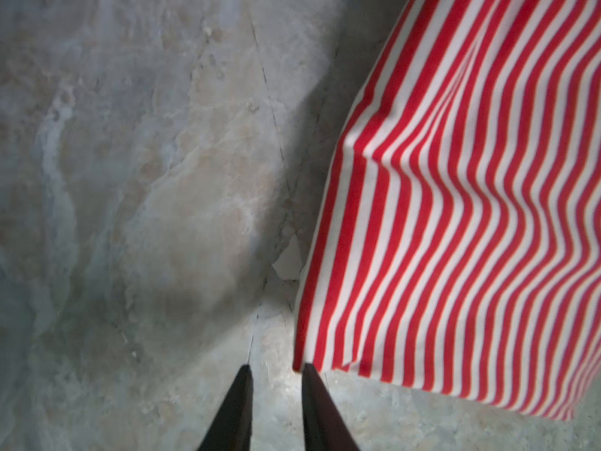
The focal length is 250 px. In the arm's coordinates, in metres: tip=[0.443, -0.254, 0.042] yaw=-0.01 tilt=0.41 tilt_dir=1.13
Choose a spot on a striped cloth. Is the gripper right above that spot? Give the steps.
Striped cloth: pixel (473, 280)
Where the gripper would land: (263, 333)
Error right in the picture ~ 0.110 m
Error up in the picture ~ 0.022 m
Picture right, in the arm's axes = (cos(yaw), sin(yaw)) = (cos(-0.01), sin(-0.01)) = (1.000, -0.010)
Picture up, in the arm's axes = (-sin(yaw), cos(yaw)) = (0.010, 1.000)
Move = error right * picture right + error up * picture up = 0.110 * (1.000, -0.010) + 0.022 * (0.010, 1.000) = (0.110, 0.021) m
New position = tip + move = (0.443, -0.254) + (0.110, 0.021) = (0.553, -0.233) m
Distance to move = sqrt(0.110**2 + 0.021**2) = 0.112 m
Lined up (within 0.02 m)? 0.112 >= 0.02, so no
